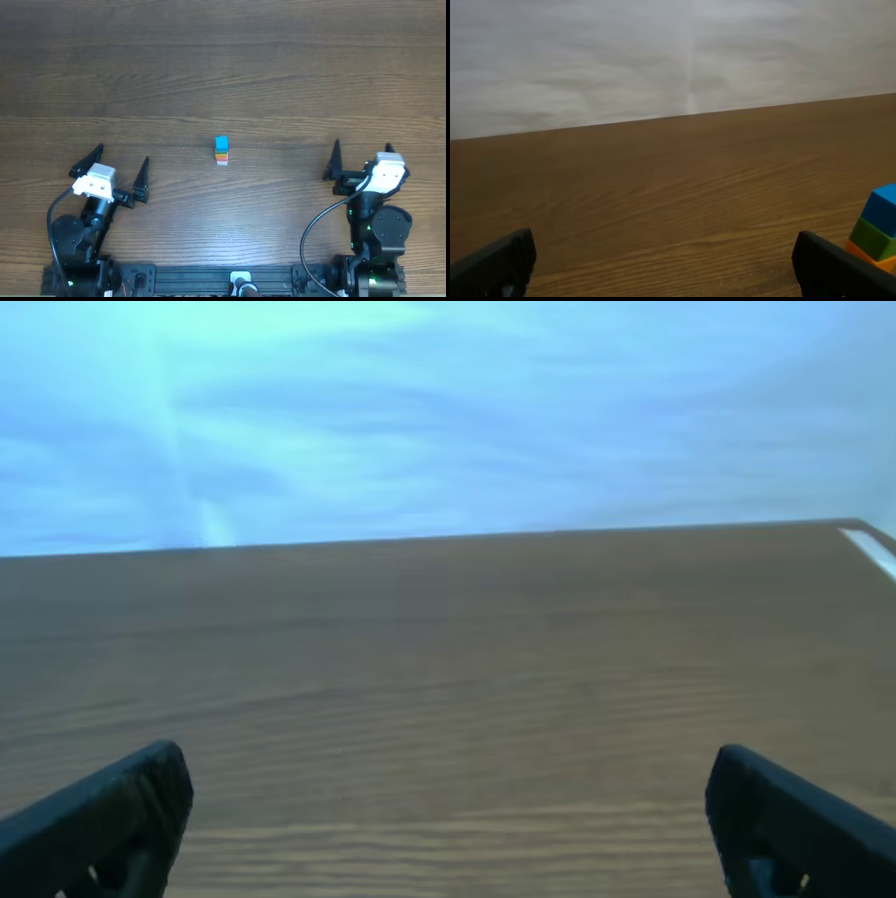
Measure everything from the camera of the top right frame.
- end effector to the green cube near x=881, y=239 axial: 12.0 cm
- the blue cube near x=895, y=209 horizontal side vs hand: right
- lateral correction for the green cube near x=881, y=239: right
